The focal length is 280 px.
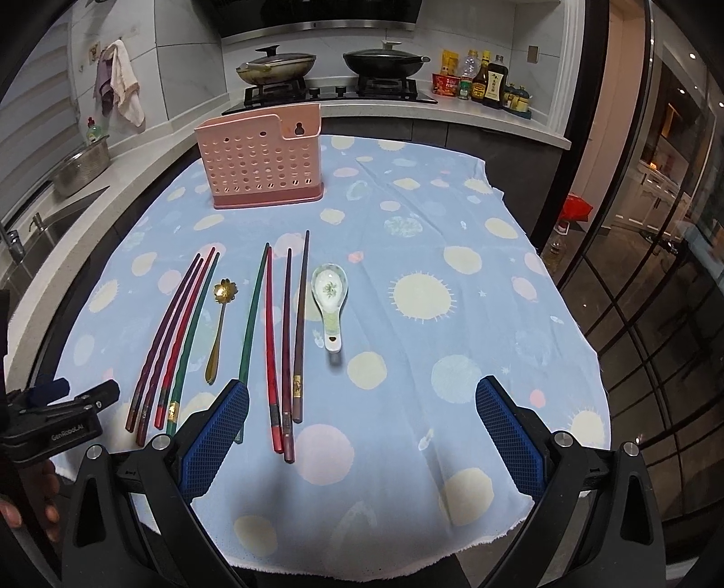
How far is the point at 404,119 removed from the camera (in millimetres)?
733

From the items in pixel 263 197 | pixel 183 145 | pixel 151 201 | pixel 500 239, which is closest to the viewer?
pixel 500 239

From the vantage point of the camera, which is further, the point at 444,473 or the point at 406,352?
the point at 406,352

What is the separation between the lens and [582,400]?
20.6 centimetres

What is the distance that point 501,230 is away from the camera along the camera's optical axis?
0.375m

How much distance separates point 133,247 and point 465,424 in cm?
51.6

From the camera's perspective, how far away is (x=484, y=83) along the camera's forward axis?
862mm

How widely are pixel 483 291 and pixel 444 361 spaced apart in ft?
0.347

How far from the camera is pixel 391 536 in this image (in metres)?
0.145

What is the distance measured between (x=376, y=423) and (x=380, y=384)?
0.034 metres

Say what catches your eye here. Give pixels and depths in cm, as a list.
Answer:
- stove (331, 93): 81.1 cm
- pink holder (263, 163): 34.5 cm
- white ceramic spoon (331, 294): 28.1 cm

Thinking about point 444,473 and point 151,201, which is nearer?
point 444,473

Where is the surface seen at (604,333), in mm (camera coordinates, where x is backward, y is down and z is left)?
(-1147, 167, -1367)

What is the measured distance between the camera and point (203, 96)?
78.9cm

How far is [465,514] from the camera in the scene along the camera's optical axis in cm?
15.2

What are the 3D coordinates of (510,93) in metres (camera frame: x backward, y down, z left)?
(-0.839, -0.919, -0.639)

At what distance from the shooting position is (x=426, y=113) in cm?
70.8

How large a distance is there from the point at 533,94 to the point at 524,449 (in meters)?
1.441
